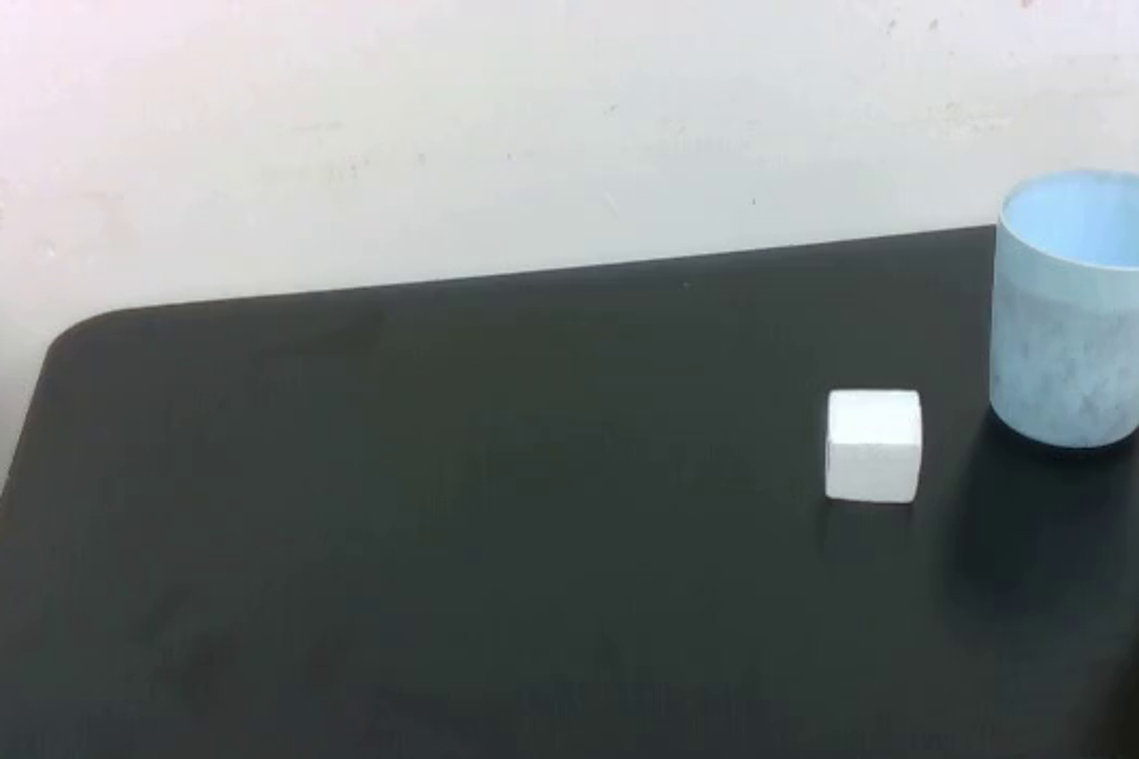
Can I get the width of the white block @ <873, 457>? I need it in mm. about 34 millimeters
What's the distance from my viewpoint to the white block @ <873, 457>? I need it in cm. about 48.4 centimeters
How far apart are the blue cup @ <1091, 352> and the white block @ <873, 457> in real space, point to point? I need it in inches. about 3.4 inches
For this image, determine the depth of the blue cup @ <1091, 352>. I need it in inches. about 18.8 inches
